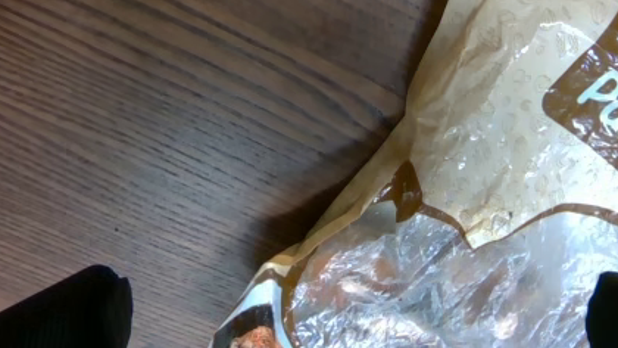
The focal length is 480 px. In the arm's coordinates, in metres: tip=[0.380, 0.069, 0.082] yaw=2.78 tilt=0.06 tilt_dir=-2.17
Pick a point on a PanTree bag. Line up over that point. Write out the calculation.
PanTree bag: pixel (599, 148)
Spot straight below the gripper: (344, 123)
Gap right in the image ≈ 0.079 m
Gap up in the image ≈ 0.006 m, ignoring height (the point only appears below the landing spot because of the viewpoint)
Image right, in the arm's axes = (cos(yaw), sin(yaw)) = (cos(2.78), sin(2.78)) = (-0.935, 0.354)
Image up, in the arm's axes = (-sin(yaw), cos(yaw)) = (-0.354, -0.935)
Move = gap right · image right + gap up · image up = 0.079 · (-0.935, 0.354) + 0.006 · (-0.354, -0.935) = (-0.076, 0.022) m
Target = tip + move = (0.380, 0.069) + (-0.076, 0.022) = (0.304, 0.091) m
Distance to move = √((-0.076)² + 0.022²) = 0.079 m
Lined up before the move (within 0.02 m)? 0.079 ≥ 0.02, so no
